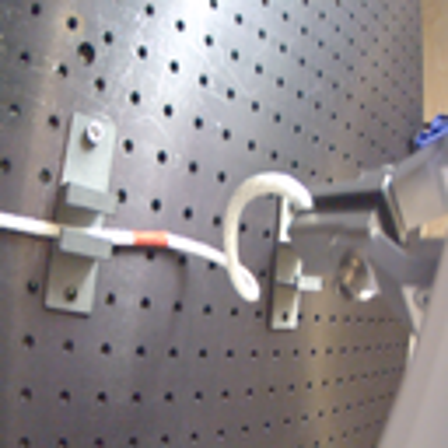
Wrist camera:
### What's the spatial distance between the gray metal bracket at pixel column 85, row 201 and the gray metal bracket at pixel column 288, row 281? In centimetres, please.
17.2 centimetres

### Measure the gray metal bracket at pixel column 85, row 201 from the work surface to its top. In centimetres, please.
It stands 2.9 centimetres high.

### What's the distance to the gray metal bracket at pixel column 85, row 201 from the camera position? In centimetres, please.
18.5 centimetres or so.

